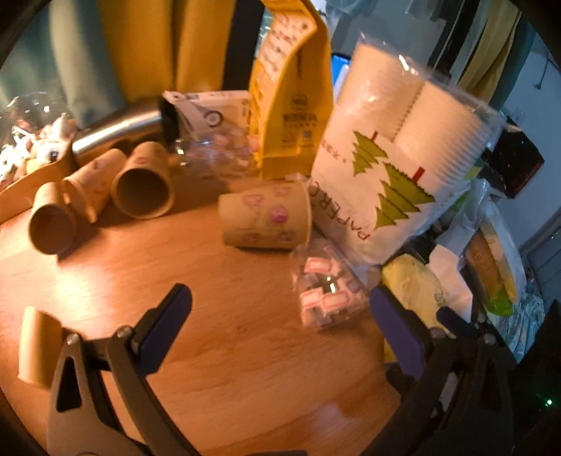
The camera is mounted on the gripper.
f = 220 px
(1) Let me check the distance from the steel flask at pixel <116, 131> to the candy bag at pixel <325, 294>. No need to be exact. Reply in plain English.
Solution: Best guess: 13 in.
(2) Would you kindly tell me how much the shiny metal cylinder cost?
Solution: Sorry, the photo can't show its price.
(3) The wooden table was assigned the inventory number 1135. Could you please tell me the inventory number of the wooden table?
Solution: The wooden table's inventory number is 1135.
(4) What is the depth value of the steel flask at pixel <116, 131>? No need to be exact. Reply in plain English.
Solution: Close to 8 in.
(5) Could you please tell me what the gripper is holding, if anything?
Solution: It doesn't appear to hold anything.
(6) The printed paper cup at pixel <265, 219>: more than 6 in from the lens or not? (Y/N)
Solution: Y.
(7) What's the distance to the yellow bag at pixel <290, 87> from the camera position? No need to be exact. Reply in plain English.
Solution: Roughly 8 in from the viewpoint.
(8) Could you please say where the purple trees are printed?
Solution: The printed trees are green, on the plastic sleeve of cups.
